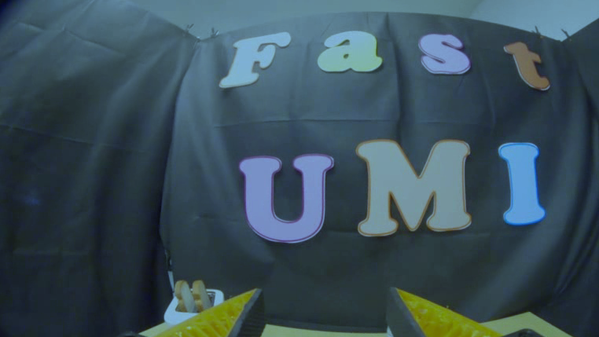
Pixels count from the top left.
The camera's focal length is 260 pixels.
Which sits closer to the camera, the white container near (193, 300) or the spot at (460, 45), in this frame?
white container near (193, 300)
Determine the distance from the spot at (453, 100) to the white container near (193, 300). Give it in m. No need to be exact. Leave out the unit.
0.97
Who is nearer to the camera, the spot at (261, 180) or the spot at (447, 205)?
spot at (447, 205)
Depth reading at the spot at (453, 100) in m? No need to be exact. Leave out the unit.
0.69
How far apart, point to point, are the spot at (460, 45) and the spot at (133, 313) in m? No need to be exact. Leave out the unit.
1.71
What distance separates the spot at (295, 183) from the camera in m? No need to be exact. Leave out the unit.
0.79
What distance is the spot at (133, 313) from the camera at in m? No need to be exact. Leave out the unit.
0.68
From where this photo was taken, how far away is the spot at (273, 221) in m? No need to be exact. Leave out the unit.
0.78
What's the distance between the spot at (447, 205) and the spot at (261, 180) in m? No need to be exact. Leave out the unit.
0.58
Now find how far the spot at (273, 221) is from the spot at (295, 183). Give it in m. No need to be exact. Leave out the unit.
0.15
